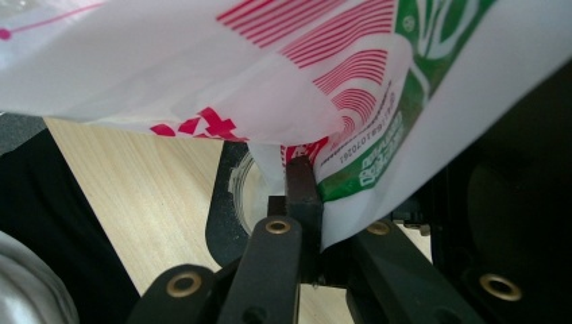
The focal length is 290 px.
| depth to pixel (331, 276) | 8.3 centimetres |
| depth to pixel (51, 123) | 24.7 centimetres |
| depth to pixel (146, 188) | 21.9 centimetres |
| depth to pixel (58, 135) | 24.3 centimetres |
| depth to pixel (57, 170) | 31.8 centimetres |
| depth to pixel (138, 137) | 23.5 centimetres |
